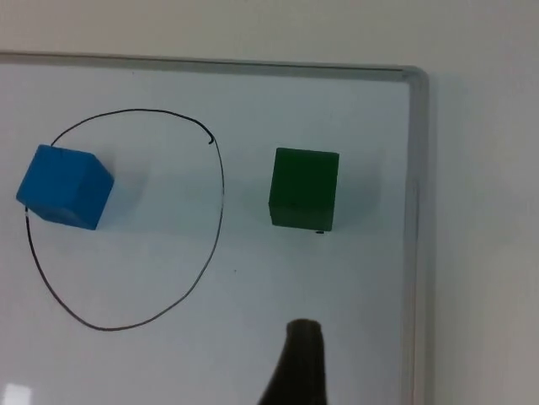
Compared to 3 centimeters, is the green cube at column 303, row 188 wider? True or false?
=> True.
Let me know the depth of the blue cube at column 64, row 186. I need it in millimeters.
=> Roughly 404 millimeters.
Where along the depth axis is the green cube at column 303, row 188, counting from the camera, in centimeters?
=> Roughly 38 centimeters.
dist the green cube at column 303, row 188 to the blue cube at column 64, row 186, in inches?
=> Roughly 7 inches.
